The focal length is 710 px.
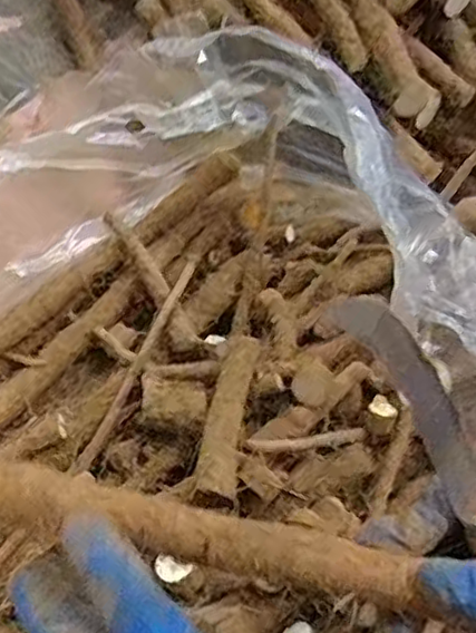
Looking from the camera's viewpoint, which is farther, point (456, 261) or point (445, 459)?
point (456, 261)

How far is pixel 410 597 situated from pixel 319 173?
12.80 inches

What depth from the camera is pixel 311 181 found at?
0.538 metres

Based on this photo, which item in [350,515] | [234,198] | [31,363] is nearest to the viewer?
[350,515]

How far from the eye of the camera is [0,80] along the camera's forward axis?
63.8cm

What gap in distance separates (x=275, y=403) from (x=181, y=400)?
6.1cm

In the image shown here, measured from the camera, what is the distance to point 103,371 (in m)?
0.503

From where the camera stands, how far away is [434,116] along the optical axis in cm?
53.5

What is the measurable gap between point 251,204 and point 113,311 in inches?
5.26

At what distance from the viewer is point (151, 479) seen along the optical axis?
0.457 m

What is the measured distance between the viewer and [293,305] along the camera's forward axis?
48.8 centimetres

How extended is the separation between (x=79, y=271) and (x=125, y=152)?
0.301 feet

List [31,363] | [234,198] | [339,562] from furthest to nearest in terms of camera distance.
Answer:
[234,198], [31,363], [339,562]

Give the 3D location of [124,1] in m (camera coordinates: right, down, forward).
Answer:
(-0.107, -0.293, 0.672)

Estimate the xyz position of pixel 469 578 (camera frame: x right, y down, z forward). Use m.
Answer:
(0.092, 0.105, 0.286)

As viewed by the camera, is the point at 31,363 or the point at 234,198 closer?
the point at 31,363

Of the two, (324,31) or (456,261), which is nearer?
(456,261)

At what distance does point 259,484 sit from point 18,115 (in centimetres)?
40.1

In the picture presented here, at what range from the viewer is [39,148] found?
471 millimetres

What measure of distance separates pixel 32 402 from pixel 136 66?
0.244m

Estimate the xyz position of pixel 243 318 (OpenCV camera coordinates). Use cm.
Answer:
(0.4, 0.1, 50.2)

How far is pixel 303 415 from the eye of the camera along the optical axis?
448 mm

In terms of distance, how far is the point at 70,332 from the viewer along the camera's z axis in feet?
1.643
